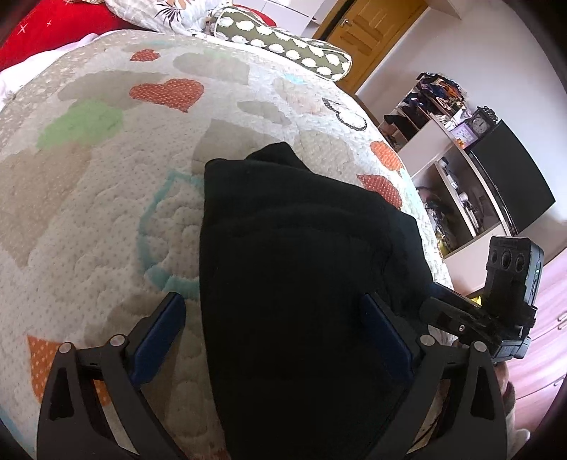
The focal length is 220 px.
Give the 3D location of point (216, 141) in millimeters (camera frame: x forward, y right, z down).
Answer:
(183, -51, -82)

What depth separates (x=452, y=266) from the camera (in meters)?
1.039

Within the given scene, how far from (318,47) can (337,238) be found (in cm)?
61.8

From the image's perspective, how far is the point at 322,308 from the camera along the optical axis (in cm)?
10.1

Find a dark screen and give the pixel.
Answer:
(503, 177)

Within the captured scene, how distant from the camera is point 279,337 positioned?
0.302ft

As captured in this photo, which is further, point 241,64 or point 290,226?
point 241,64

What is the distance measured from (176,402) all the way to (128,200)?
12.4 centimetres

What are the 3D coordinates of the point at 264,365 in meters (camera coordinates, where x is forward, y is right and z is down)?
(0.086, -0.004, 0.061)

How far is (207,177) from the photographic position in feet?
0.454

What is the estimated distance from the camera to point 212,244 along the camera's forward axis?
0.113 meters

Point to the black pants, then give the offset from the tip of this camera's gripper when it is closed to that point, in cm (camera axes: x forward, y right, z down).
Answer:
(301, 283), offset (-2.6, 1.4, -0.9)

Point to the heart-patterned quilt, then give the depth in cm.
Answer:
[106, 184], 11.7 cm

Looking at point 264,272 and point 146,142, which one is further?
point 146,142

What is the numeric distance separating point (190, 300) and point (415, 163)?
66.91 inches

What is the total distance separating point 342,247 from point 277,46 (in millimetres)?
577

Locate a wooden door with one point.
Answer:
[372, 35]

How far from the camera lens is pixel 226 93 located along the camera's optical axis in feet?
0.780

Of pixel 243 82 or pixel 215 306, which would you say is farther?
pixel 243 82

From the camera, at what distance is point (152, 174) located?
138 millimetres

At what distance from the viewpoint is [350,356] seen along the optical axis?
9.3cm
